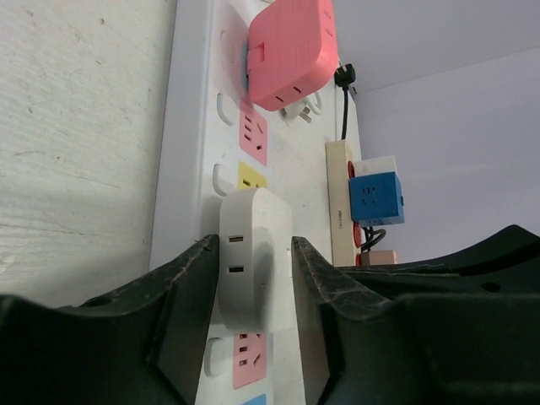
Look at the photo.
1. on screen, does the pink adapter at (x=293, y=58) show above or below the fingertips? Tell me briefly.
In the 2D image, the pink adapter at (x=293, y=58) is above the fingertips.
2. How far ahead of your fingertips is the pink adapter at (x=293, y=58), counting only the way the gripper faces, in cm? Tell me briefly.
9.4 centimetres from the fingertips.
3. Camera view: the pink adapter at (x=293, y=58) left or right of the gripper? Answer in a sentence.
Pretty sure it's right.
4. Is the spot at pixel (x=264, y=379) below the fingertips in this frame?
Yes.
